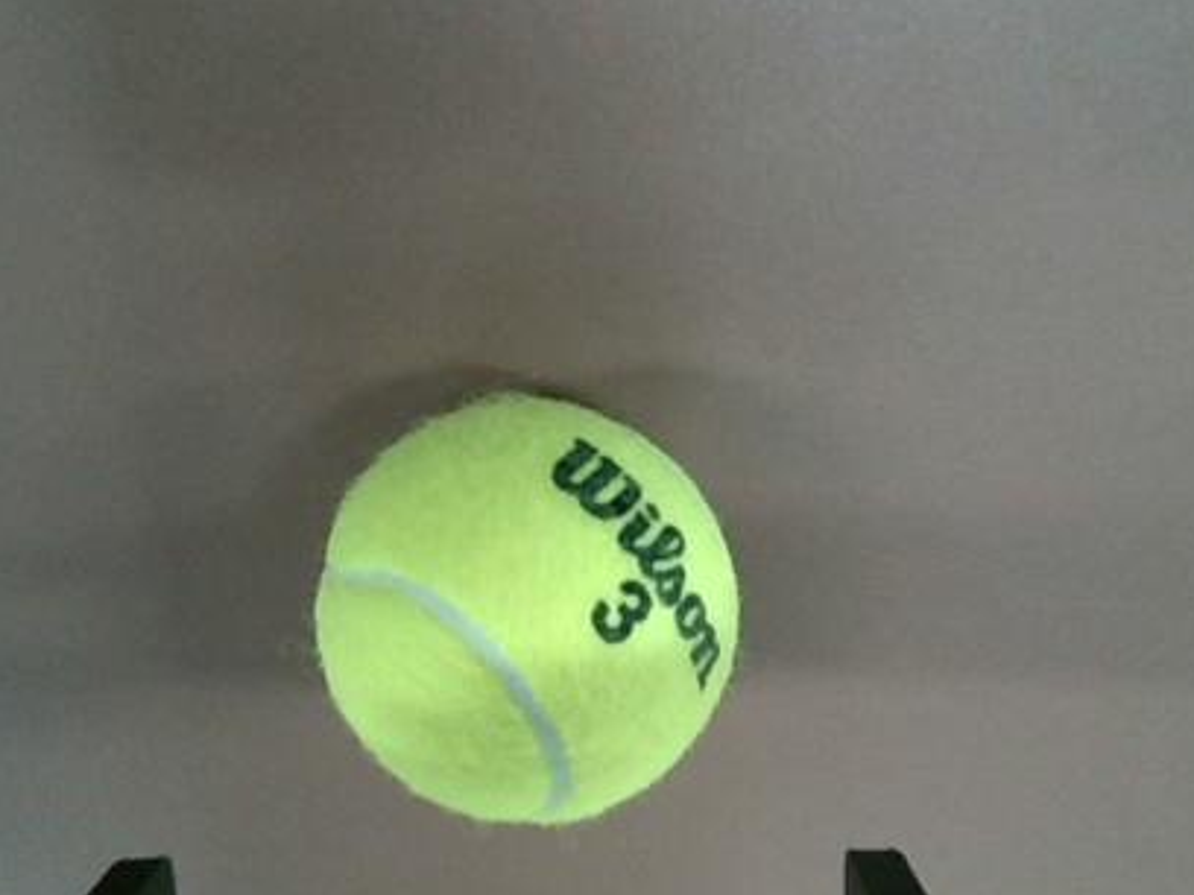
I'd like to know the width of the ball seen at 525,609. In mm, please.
66 millimetres.

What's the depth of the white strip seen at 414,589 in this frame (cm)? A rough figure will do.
16 centimetres.

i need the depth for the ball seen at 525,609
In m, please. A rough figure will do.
0.16 metres.

